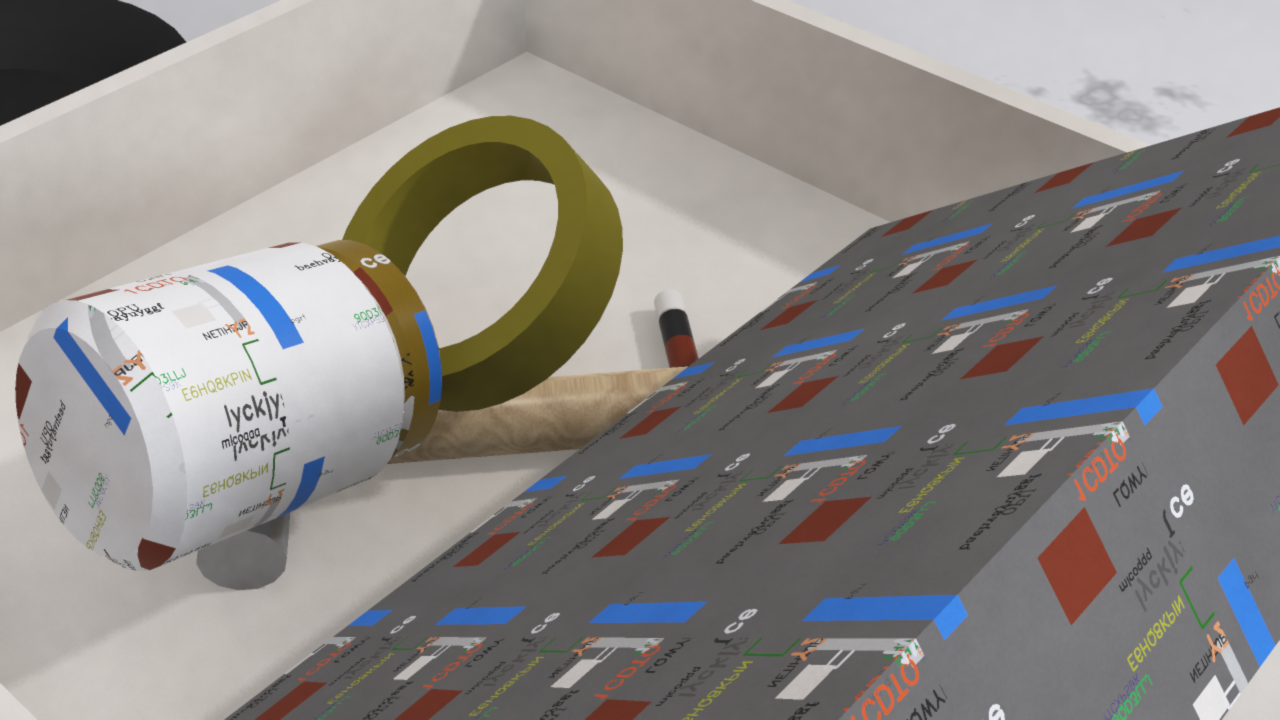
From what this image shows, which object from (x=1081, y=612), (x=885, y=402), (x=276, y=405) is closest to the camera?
(x=1081, y=612)

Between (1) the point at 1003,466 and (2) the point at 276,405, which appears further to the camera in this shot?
(2) the point at 276,405

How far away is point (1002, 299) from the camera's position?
38.3cm

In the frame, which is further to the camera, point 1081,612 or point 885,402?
point 885,402

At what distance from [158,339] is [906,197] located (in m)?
0.32

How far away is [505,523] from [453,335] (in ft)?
0.54

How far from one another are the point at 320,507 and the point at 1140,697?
30.6cm

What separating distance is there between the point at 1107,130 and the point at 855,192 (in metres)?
0.12

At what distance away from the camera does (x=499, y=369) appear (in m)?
0.47

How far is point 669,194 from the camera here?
2.112 ft

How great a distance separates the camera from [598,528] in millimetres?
376

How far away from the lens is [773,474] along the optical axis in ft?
1.14

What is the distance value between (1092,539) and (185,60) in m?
0.43

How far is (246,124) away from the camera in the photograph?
62.1 cm

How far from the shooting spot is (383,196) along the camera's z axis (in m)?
0.52

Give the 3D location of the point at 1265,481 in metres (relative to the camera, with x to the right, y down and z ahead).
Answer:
(0.120, 0.023, 0.299)

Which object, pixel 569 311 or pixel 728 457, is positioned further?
pixel 569 311

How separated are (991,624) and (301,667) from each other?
0.675 feet

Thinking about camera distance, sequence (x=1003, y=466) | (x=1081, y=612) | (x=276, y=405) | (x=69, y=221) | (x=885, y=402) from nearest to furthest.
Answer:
(x=1081, y=612) < (x=1003, y=466) < (x=885, y=402) < (x=276, y=405) < (x=69, y=221)

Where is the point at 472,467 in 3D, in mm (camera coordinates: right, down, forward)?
(-56, 36, 522)

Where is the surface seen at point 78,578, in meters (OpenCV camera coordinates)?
(-0.174, 0.068, 0.485)

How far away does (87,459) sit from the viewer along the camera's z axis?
412mm

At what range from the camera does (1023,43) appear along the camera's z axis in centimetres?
74.6
